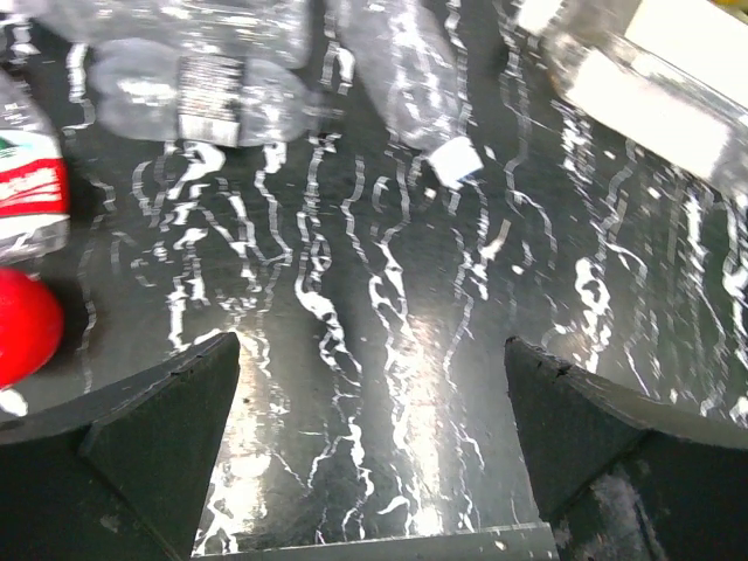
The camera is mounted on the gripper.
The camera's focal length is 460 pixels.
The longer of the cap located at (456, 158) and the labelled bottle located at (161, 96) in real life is the labelled bottle.
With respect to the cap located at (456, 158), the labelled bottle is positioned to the left in the frame.
